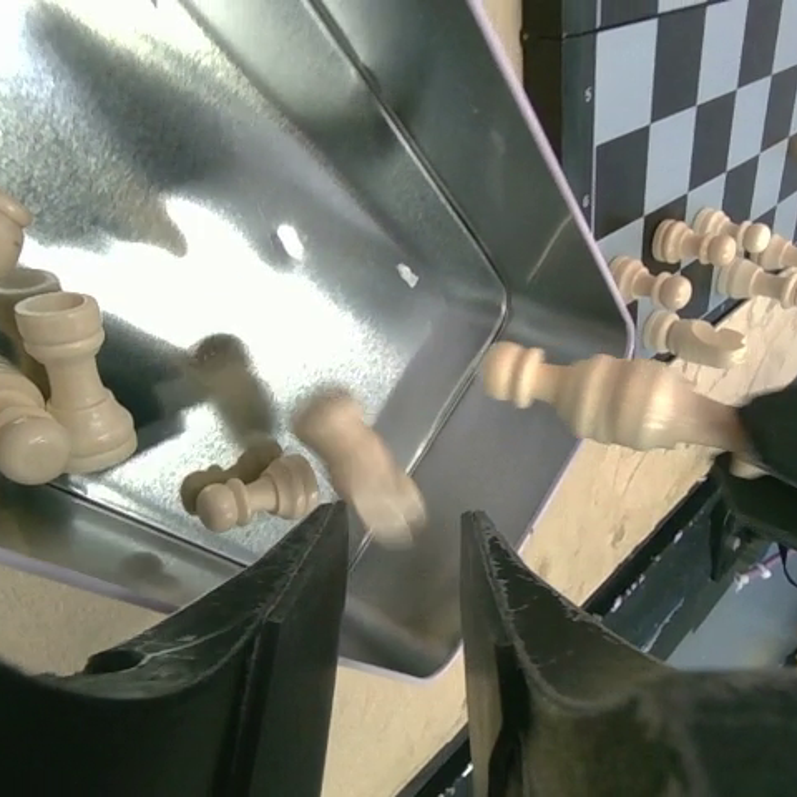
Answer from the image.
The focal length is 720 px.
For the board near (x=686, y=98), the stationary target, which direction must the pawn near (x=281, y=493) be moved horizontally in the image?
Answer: right
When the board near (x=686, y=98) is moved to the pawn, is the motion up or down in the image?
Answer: down
